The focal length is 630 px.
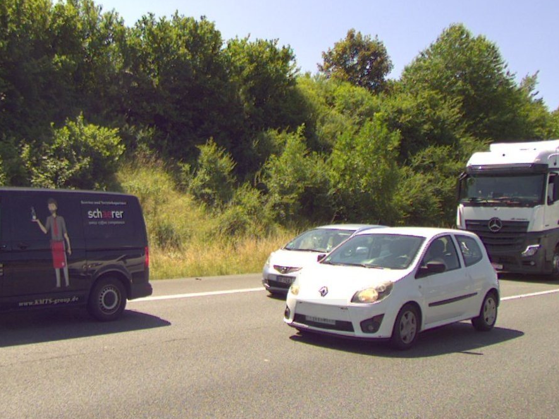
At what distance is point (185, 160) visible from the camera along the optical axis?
2979cm

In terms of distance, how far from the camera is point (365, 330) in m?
7.82

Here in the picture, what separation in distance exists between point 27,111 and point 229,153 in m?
11.7

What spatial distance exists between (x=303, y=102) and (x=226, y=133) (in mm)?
7214

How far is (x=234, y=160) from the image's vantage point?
32934mm

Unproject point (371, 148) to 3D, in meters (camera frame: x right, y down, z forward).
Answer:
(4.05, -2.67, 30.47)

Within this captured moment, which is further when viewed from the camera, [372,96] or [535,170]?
[372,96]

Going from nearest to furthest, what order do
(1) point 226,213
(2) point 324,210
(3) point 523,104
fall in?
(1) point 226,213 → (2) point 324,210 → (3) point 523,104

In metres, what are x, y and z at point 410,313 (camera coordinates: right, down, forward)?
(1.56, 1.24, 8.18)

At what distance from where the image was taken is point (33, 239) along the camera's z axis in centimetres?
811

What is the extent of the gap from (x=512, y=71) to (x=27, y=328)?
4728 centimetres

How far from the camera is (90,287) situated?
880 cm

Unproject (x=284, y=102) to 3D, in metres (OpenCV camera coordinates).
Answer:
(0.15, -5.63, 35.37)

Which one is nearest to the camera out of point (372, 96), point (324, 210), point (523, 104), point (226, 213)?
point (226, 213)

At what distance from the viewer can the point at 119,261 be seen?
9189 mm

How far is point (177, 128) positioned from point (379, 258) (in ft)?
80.3

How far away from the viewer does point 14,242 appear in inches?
310

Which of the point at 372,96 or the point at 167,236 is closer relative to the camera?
the point at 167,236

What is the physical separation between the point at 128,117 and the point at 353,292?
2486 centimetres

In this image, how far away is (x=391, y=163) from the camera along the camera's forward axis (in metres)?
32.1

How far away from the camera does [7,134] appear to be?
23363 mm

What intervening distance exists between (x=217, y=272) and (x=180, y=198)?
796 cm

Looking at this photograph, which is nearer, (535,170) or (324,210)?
(535,170)
